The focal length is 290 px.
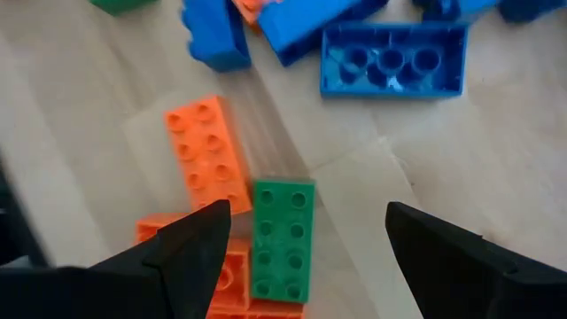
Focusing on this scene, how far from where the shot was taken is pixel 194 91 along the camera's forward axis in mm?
170

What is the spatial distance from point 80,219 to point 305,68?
17.3 centimetres

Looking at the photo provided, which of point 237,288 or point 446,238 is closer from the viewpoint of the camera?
point 446,238

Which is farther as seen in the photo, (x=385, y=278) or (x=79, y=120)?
(x=79, y=120)

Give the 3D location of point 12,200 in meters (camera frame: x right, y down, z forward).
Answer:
(-0.185, 0.027, 0.194)

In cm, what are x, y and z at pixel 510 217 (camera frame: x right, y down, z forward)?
(11.8, 2.9, 14.9)

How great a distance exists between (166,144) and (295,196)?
0.09 metres

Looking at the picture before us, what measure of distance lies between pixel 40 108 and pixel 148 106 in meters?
0.08

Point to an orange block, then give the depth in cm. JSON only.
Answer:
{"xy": [208, 155], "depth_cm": 15.1}

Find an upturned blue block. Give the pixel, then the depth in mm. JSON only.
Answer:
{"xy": [392, 58], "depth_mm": 134}

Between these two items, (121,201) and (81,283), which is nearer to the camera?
(81,283)

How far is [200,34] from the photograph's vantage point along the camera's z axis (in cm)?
13.5

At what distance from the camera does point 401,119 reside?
0.15m

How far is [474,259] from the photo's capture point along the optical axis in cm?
6.5

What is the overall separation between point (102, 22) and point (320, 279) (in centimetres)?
20.3

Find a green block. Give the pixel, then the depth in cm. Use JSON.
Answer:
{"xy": [283, 239], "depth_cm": 15.0}

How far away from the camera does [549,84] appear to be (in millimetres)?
142

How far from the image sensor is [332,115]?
0.522ft

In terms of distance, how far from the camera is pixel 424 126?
0.500ft

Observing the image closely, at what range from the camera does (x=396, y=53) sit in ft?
0.43
